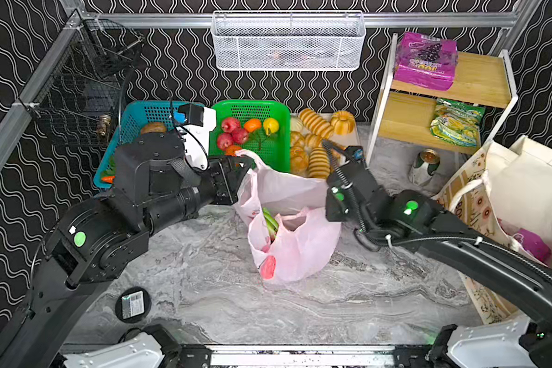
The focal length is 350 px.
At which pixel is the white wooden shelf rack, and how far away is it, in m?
(485, 80), 0.871 m
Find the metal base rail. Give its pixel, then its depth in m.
(405, 367), 0.751 m
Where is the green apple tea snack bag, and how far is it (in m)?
(457, 122), 0.974 m
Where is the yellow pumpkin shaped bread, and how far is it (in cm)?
(343, 122), 117.9 cm
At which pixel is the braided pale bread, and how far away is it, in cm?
(298, 140), 113.1 cm
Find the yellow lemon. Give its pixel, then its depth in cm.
(270, 125), 115.9 cm
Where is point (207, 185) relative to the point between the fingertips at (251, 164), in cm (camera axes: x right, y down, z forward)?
-5.2, 2.9, -9.8
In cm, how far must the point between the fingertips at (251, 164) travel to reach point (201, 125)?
11.9
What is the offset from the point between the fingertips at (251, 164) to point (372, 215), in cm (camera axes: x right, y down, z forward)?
19.1, 7.9, -3.4
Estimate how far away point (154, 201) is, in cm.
40.0
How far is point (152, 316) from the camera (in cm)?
83.1
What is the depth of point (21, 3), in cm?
74.3
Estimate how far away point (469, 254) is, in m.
0.459
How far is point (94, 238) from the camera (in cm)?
35.7
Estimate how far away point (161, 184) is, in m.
0.384
